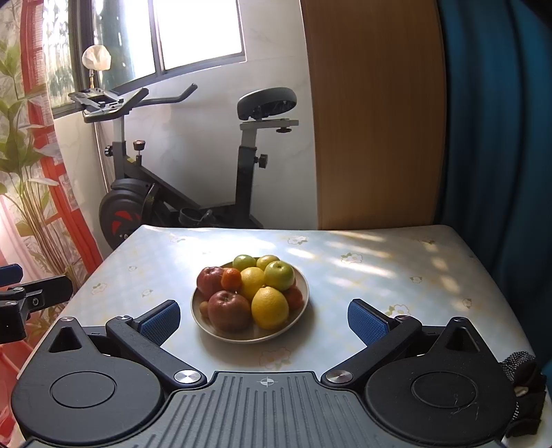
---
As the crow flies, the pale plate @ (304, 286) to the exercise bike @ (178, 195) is 32 in.
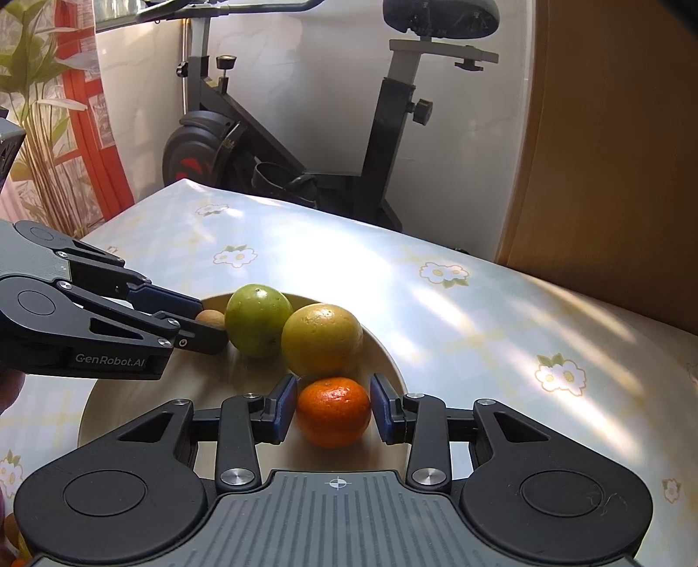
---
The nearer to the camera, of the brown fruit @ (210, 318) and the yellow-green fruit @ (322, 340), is the yellow-green fruit.
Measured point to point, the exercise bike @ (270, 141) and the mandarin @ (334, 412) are 33 in apart.
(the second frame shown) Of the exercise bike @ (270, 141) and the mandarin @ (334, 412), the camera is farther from the exercise bike.
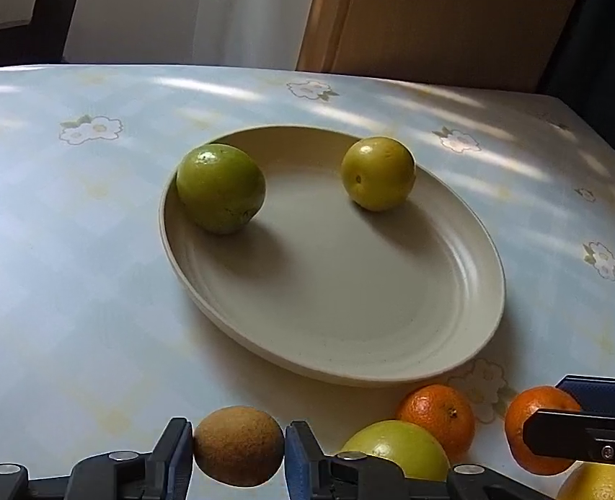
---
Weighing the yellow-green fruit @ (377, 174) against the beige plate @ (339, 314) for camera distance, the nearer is the beige plate.
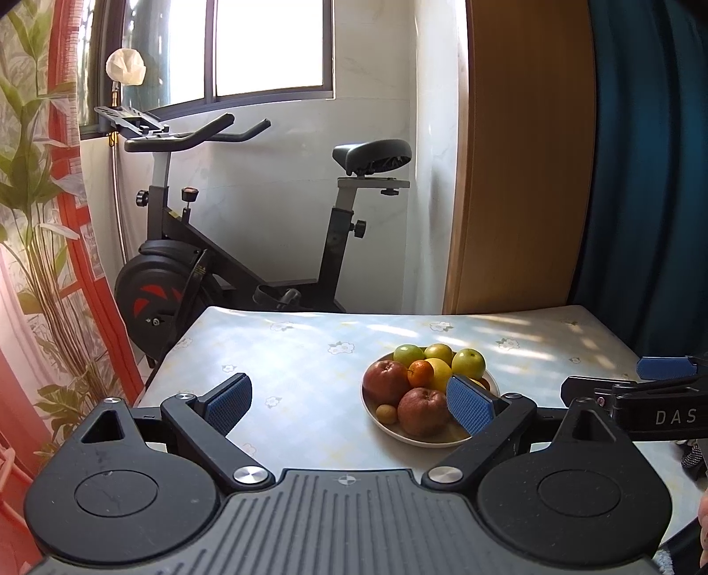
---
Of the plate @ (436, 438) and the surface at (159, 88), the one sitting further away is the surface at (159, 88).
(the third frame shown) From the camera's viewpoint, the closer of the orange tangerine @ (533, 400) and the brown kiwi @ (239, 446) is the brown kiwi.
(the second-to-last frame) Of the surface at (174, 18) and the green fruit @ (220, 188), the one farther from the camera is the surface at (174, 18).
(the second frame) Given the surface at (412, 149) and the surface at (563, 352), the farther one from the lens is the surface at (412, 149).
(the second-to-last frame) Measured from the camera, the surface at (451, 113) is 20 in away.
